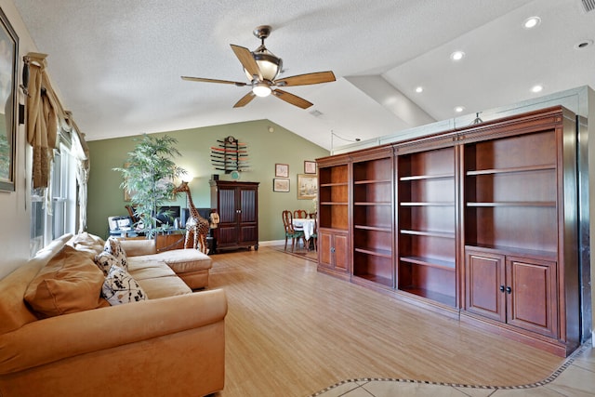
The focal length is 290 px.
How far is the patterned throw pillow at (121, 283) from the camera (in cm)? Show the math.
Opposite edges: (101, 294), (146, 294)
Actual size ≈ 29.0 cm
Size in the image = 146 - 101 = 45 px
Distance = focal length · actual size / size in the image = 290 · 29.0 / 45 = 186.9 cm
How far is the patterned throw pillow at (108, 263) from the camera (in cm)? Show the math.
Opposite edges: (95, 256), (108, 272)
Actual size ≈ 18.0 cm
Size in the image = √((108 - 95)² + (272 - 256)²) = 21 px
Distance = focal length · actual size / size in the image = 290 · 18.0 / 21 = 248.6 cm
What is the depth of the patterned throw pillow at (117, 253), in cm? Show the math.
Opposite edges: (104, 245), (128, 265)
Actual size ≈ 34.0 cm
Size in the image = √((128 - 104)² + (265 - 245)²) = 31 px
Distance = focal length · actual size / size in the image = 290 · 34.0 / 31 = 318.1 cm
